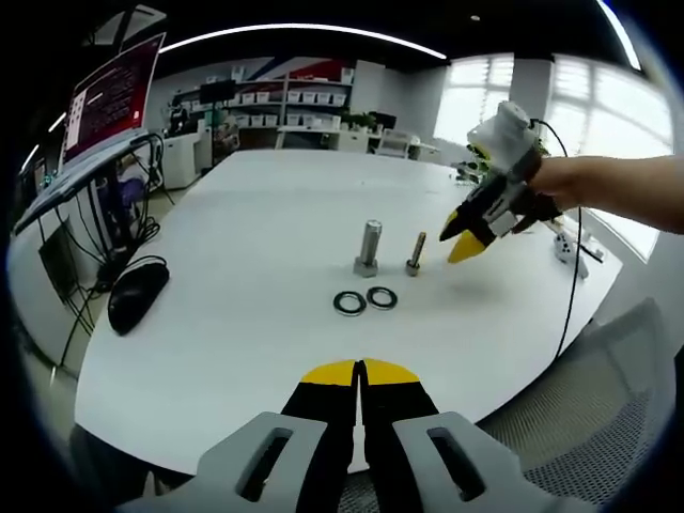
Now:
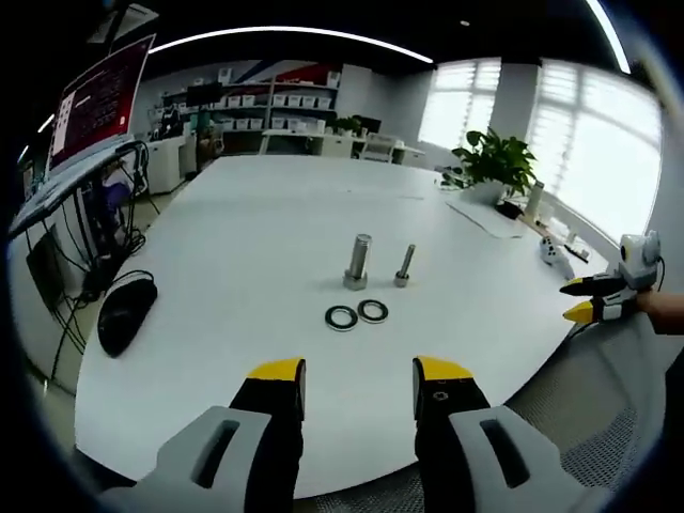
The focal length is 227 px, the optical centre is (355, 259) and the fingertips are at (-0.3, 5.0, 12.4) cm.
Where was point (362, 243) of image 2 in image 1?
[372, 228]
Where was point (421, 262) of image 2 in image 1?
[432, 252]
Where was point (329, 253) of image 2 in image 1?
[340, 243]
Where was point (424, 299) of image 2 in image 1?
[434, 289]
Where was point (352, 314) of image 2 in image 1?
[361, 300]
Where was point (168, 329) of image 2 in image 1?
[178, 312]
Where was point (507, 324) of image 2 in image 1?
[517, 318]
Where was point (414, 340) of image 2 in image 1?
[420, 330]
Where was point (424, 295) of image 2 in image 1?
[434, 285]
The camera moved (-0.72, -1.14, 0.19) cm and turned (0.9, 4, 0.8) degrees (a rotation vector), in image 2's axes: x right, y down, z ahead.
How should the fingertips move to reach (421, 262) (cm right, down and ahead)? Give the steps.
Same point in image 1: (432, 252)
Lens distortion: small
Without the rotation = (432, 252) rotated by (-0.9, -4, -0.8) degrees = (415, 255)
Disparity in y = 255 - 262 = -7 px, too small to triangulate
Depth by eye: about 36.2 cm
Right of the camera: about 10.9 cm
Down from the camera: about 0.5 cm
From the fingertips = (right, down, depth) - fingertips = (10.9, 0.5, 36.2) - (-0.3, 5.0, 12.4) = (11.2, -4.5, 23.8) cm
Between the fingers? no
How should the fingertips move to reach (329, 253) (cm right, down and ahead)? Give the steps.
Same point in image 1: (340, 243)
Lens distortion: small
Without the rotation = (340, 243) rotated by (-0.9, -4, -0.8) degrees = (324, 247)
Disparity in y = 247 - 253 = -6 px, too small to triangulate
Depth by eye: about 34.0 cm
Right of the camera = (x - centre x) * depth / focal length = (329 - 355) * 34.0 / 227 = -3.9 cm
Down from the camera = (y - centre y) * depth / focal length = (253 - 259) * 34.0 / 227 = -0.9 cm
From the fingertips = (right, down, depth) - fingertips = (-3.9, -0.9, 34.0) - (-0.3, 5.0, 12.4) = (-3.6, -5.9, 21.6) cm
Between the fingers? no
